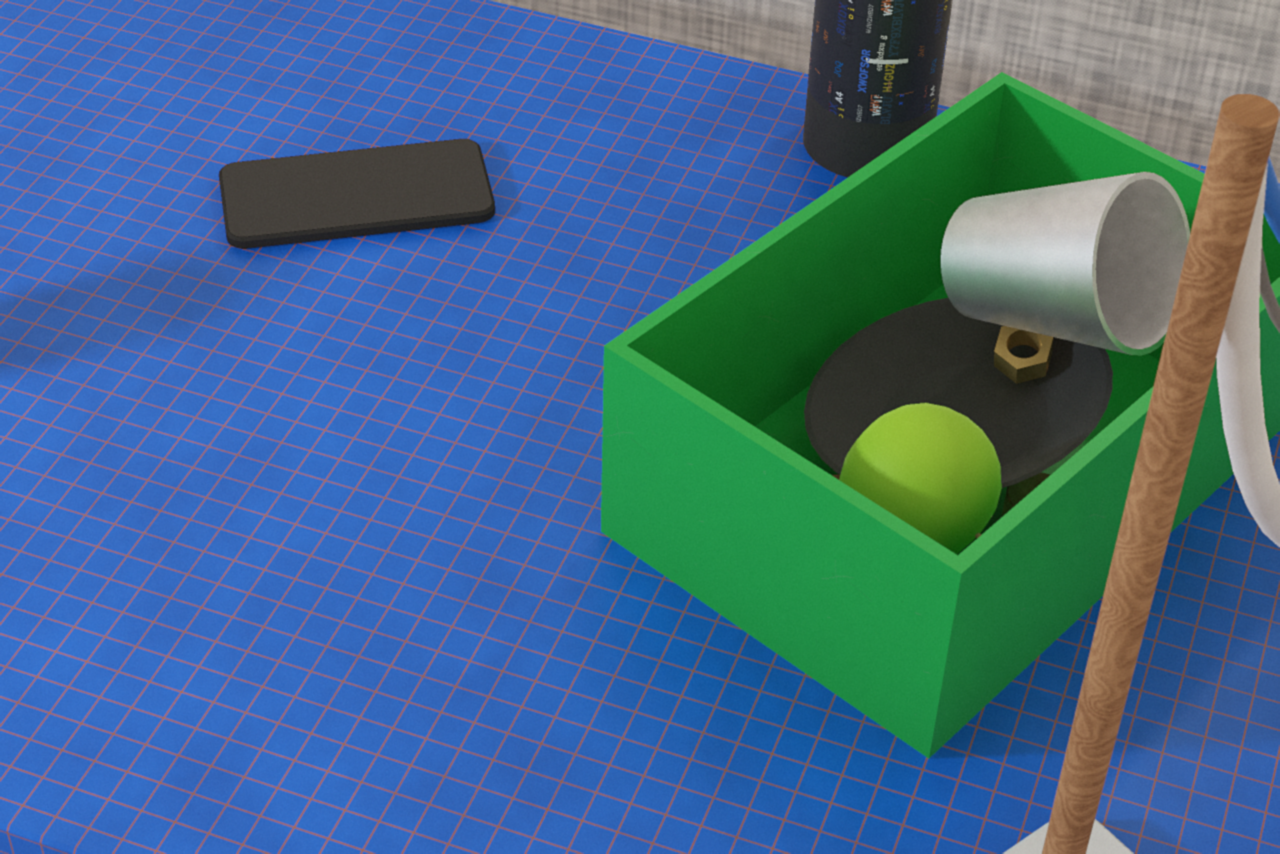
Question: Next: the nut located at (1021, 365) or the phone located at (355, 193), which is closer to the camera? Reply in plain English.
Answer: Pretty sure it's the nut.

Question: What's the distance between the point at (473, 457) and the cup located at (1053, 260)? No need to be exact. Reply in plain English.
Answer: Approximately 30 centimeters.

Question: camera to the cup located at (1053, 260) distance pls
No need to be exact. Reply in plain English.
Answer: About 105 centimeters.

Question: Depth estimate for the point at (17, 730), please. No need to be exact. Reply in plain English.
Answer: The camera is 102 centimeters from the point at (17, 730).

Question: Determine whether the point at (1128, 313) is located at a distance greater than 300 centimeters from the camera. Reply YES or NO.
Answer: NO

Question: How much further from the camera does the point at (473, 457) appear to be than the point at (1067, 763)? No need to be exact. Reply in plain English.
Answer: Approximately 29 centimeters.

